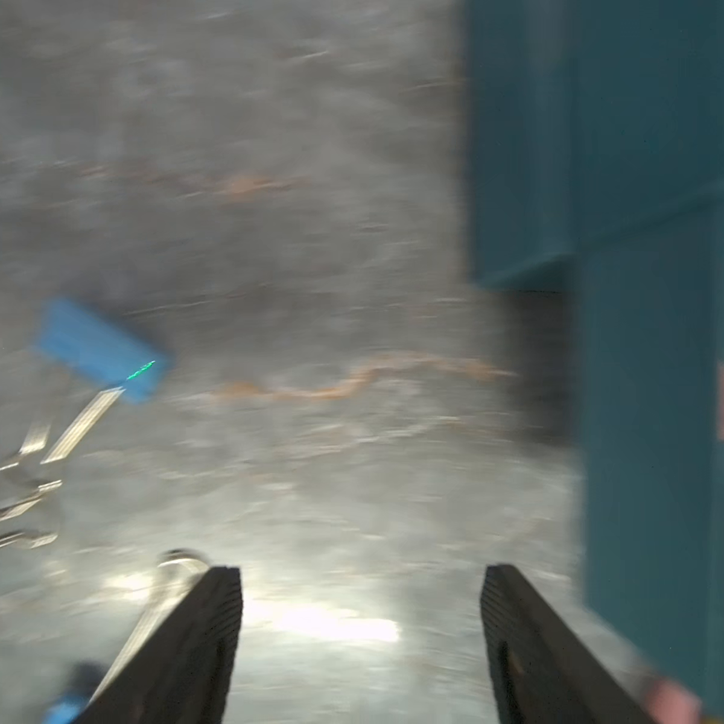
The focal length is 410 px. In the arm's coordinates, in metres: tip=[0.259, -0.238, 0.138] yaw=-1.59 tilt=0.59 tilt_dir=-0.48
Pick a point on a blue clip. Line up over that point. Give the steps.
Blue clip: at (94, 348)
Going straight down, the gripper lands at: (286, 471)
Gap right in the image ≈ -0.087 m
Gap up in the image ≈ 0.059 m
Image right, in the arm's axes = (cos(yaw), sin(yaw)) = (cos(-1.59), sin(-1.59)) = (-0.019, -1.000)
Image up, in the arm's axes = (-sin(yaw), cos(yaw)) = (1.000, -0.019)
Move = gap right × image right + gap up × image up = -0.087 × (-0.019, -1.000) + 0.059 × (1.000, -0.019) = (0.061, 0.086) m
Target = tip + move = (0.259, -0.238) + (0.061, 0.086) = (0.320, -0.152) m
Distance to move = √(0.061² + 0.086²) = 0.105 m
Lined up before the move (within 0.02 m)? 0.105 ≥ 0.02, so no
